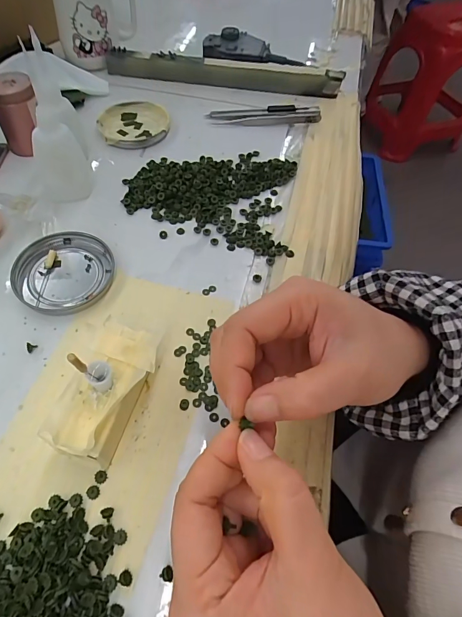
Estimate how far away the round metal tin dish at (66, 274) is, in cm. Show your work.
Opposite edges: (10, 273), (114, 273)
True size ≈ 8.5 cm
Apparent size = 114 - 10 = 104 px
Focal length ≈ 360 px
Depth = focal length · true size / apparent size = 360 · 8.5 / 104 = 29.4 cm
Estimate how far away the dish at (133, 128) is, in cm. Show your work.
Opposite edges: (96, 125), (170, 125)
True size ≈ 8.4 cm
Apparent size = 170 - 96 = 74 px
Depth = focal length · true size / apparent size = 360 · 8.4 / 74 = 40.9 cm
